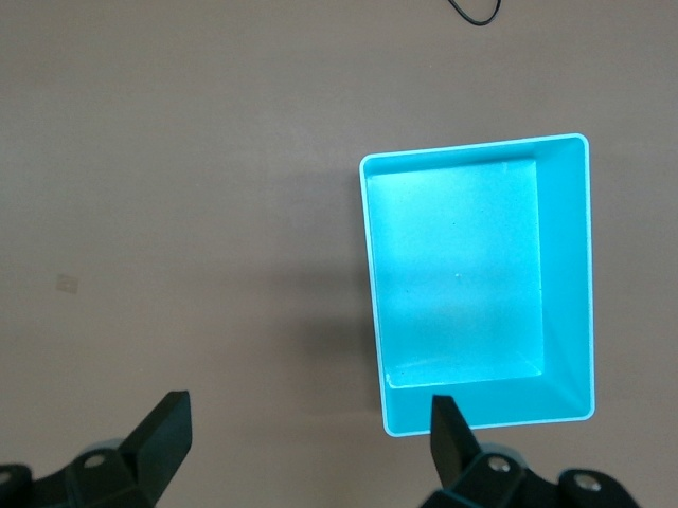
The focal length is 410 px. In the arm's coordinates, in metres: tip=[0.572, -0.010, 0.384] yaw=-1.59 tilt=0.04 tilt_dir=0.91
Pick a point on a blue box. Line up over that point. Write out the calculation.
Blue box: pixel (479, 228)
Where the gripper would land: (339, 272)
Gap right in the image ≈ 0.186 m
Gap up in the image ≈ 0.058 m
Image right, in the arm's axes = (cos(yaw), sin(yaw)) = (cos(-1.59), sin(-1.59)) = (-0.019, -1.000)
Image up, in the arm's axes = (-sin(yaw), cos(yaw)) = (1.000, -0.019)
Move = gap right × image right + gap up × image up = 0.186 × (-0.019, -1.000) + 0.058 × (1.000, -0.019) = (0.054, -0.187) m
Goal = tip + move = (0.572, -0.010) + (0.054, -0.187) = (0.626, -0.197) m
Distance to move = √(0.054² + (-0.187)²) = 0.195 m
Lined up before moving (within 0.02 m)? 0.195 ≥ 0.02, so no
